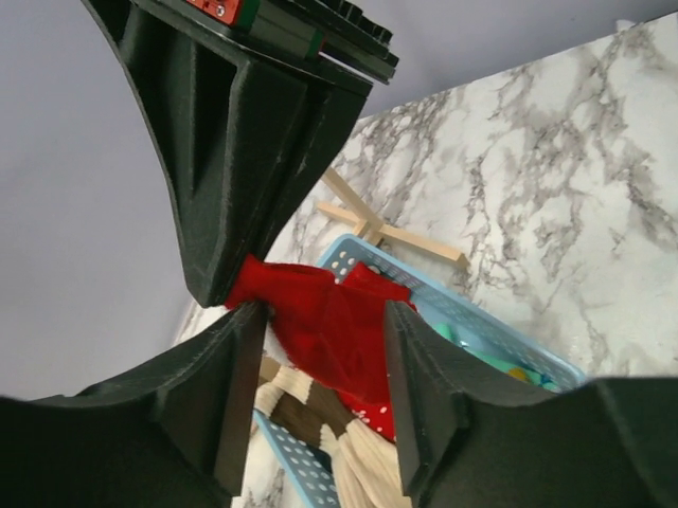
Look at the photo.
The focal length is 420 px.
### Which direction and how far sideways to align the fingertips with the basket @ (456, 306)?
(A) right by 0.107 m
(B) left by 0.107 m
A

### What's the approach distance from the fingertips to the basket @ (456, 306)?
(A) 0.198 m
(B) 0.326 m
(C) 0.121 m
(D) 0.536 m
C

